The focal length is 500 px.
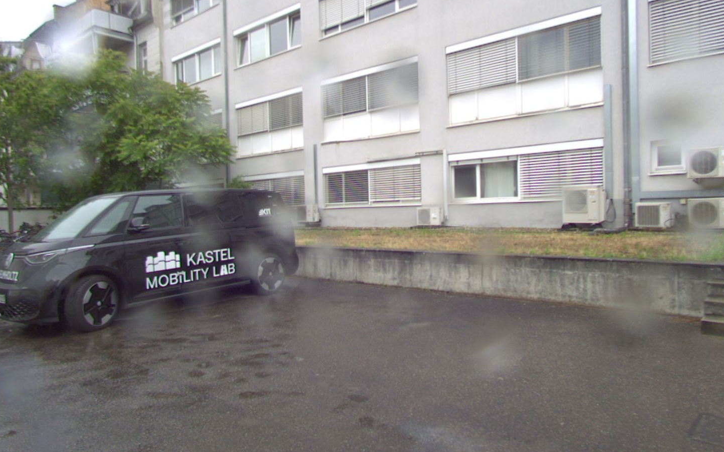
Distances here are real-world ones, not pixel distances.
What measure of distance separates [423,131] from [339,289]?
728cm

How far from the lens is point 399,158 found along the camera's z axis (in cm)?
1562

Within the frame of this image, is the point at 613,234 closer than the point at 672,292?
No

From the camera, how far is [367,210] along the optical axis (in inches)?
656

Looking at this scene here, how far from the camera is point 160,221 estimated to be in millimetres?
8538

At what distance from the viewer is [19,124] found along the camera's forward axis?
16.5m

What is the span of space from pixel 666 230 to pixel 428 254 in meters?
5.62

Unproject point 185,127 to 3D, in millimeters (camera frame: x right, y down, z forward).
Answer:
(-6964, -3747, 19549)

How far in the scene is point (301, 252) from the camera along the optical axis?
10670 mm

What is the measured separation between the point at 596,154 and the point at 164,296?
10017 millimetres

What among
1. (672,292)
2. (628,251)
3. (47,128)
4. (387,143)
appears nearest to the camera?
(672,292)

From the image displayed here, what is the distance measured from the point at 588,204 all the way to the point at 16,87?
17.5m

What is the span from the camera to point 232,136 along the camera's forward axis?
2148cm

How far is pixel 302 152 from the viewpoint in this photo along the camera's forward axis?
1865cm

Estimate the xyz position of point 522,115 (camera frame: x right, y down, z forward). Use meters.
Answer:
(4.20, -2.81, 13.01)

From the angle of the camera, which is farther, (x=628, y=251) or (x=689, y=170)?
(x=689, y=170)

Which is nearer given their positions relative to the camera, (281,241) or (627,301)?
(627,301)

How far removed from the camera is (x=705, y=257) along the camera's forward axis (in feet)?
20.7

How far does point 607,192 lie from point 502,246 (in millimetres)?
4403

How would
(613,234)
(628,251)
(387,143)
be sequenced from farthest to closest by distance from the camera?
(387,143)
(613,234)
(628,251)

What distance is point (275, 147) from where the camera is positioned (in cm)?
1996

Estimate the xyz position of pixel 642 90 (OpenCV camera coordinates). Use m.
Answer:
(6.31, -2.97, 11.19)

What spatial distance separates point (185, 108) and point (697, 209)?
17.3 m
